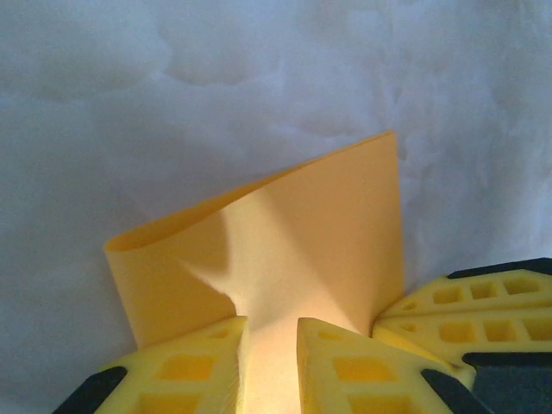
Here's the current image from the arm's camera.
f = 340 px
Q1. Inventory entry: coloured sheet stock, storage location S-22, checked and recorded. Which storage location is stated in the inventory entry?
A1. Storage location S-22

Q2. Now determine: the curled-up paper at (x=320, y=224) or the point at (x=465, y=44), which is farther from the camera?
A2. The point at (x=465, y=44)

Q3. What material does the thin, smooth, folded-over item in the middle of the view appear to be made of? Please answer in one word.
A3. Paper

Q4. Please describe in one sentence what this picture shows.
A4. A folded orange sheet lies on a pale, mottled surface, with the yellow and black fingers of a gripper reaching in from the bottom of the view.

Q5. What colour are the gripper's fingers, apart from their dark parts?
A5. The gripper's fingers are yellow.

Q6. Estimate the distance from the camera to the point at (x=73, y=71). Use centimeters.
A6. 6.1 cm

